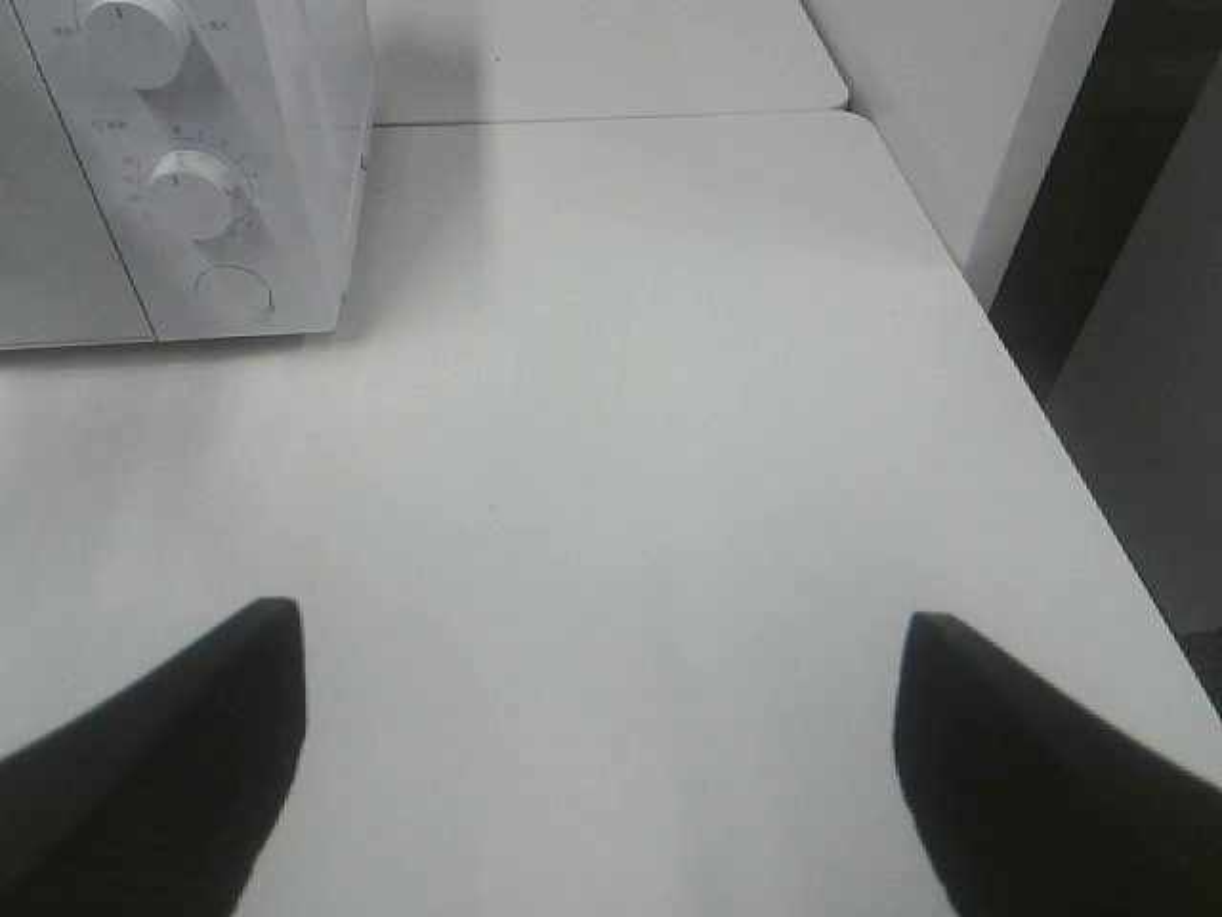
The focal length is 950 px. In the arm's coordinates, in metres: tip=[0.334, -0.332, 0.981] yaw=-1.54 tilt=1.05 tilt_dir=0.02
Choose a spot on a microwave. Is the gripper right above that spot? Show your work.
Microwave: at (184, 144)
Where the gripper would land: below the image
Offset right in the image: about -0.178 m
Offset up in the image: about 0.311 m
Image right, in the arm's axes = (cos(yaw), sin(yaw)) = (cos(-1.54), sin(-1.54)) = (0.031, -1.000)
Image up, in the arm's axes = (-sin(yaw), cos(yaw)) = (1.000, 0.031)
Move = offset right * image right + offset up * image up = -0.178 * (0.031, -1.000) + 0.311 * (1.000, 0.031) = (0.305, 0.188) m
New position = tip + move = (0.334, -0.332) + (0.305, 0.188) = (0.639, -0.144) m
Length of the move = sqrt(0.305^2 + 0.188^2) = 0.358 m
Lined up (within 0.02 m)? 0.358 >= 0.02, so no
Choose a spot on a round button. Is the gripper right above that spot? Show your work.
Round button: at (138, 39)
Where the gripper would land: below the image
Offset right in the image: about -0.176 m
Offset up in the image: about 0.302 m
Image right, in the arm's axes = (cos(yaw), sin(yaw)) = (cos(-1.54), sin(-1.54)) = (0.031, -1.000)
Image up, in the arm's axes = (-sin(yaw), cos(yaw)) = (1.000, 0.031)
Move = offset right * image right + offset up * image up = -0.176 * (0.031, -1.000) + 0.302 * (1.000, 0.031) = (0.297, 0.185) m
New position = tip + move = (0.334, -0.332) + (0.297, 0.185) = (0.631, -0.147) m
Length of the move = sqrt(0.297^2 + 0.185^2) = 0.350 m
Lined up (within 0.02 m)? 0.350 >= 0.02, so no
